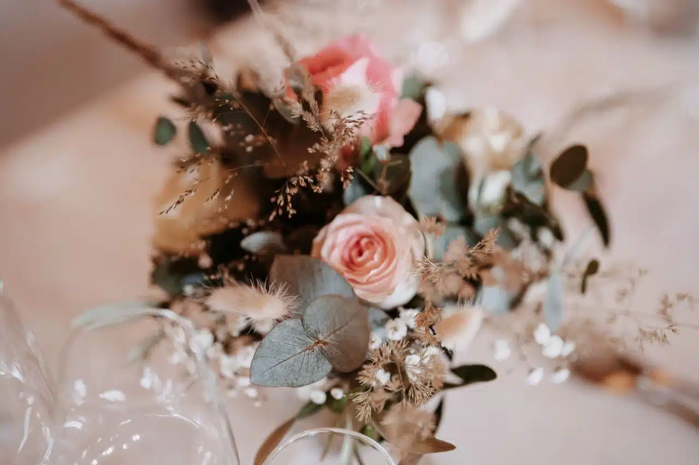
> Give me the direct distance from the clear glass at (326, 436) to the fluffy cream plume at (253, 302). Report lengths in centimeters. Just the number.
7.0
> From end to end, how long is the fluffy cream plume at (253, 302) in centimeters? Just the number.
4.3
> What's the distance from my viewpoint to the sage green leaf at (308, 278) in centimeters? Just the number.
34.7
